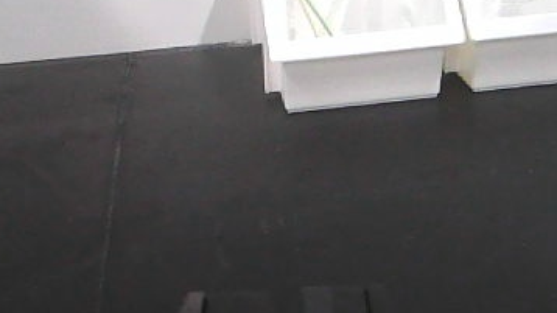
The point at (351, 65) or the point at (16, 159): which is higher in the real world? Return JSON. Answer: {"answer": "point at (351, 65)"}
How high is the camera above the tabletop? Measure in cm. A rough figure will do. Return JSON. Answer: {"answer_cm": 26}
